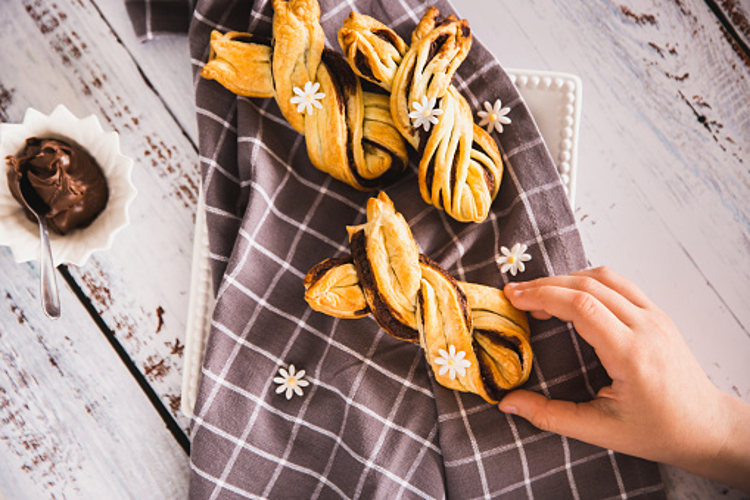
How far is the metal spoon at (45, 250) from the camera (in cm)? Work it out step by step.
Edges: (25, 176), (54, 318)
Real size parallel to the image plane ~ 9.0 cm
Apparent size = sqrt((54 - 25)**2 + (318 - 176)**2) = 145 px
Focal length ~ 1010 px
Distance from the camera = focal length * real size / apparent size = 1010 * 9.0 / 145 = 62.7 cm
